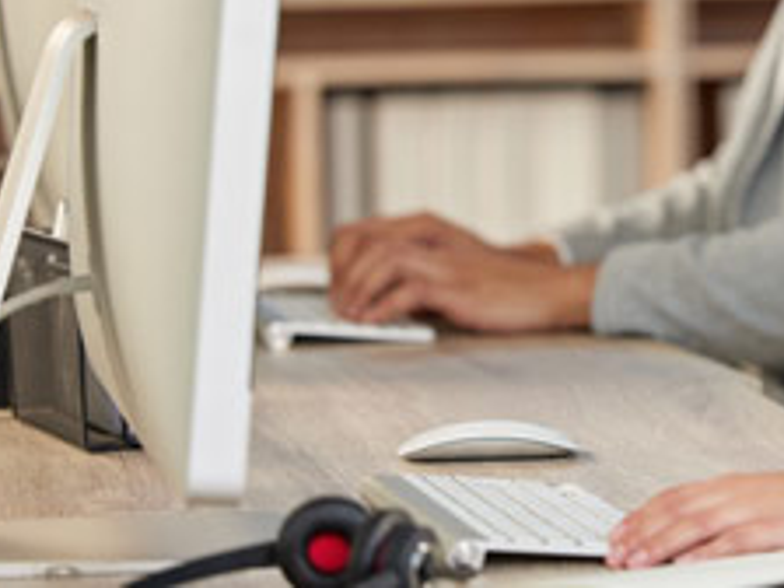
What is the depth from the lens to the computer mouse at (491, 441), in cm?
261.9
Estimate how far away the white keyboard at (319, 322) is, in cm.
321.3
